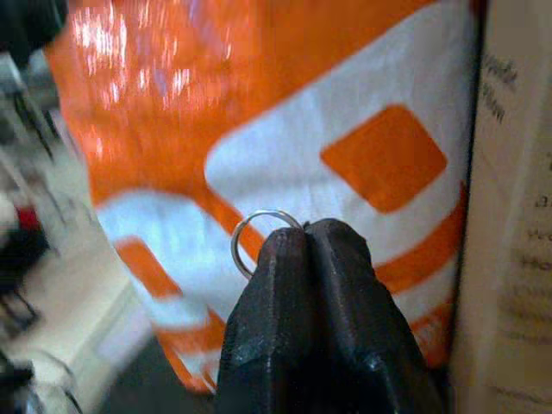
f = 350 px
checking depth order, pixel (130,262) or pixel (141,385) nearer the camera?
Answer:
Pixel (130,262).
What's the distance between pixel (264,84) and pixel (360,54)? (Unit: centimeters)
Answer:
4.6 cm.
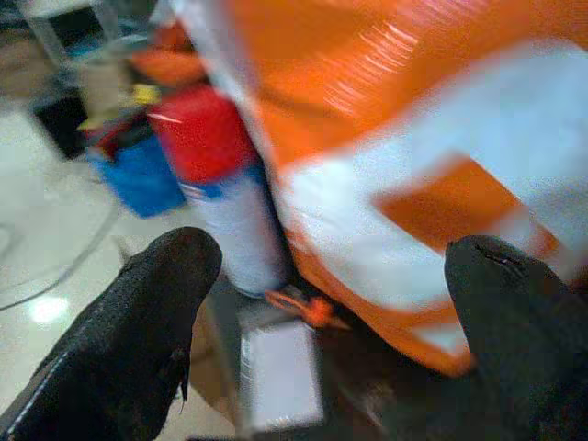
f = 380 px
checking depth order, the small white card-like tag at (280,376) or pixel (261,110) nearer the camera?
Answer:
Pixel (261,110).
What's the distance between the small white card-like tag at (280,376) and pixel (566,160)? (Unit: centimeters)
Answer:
24.9 cm.
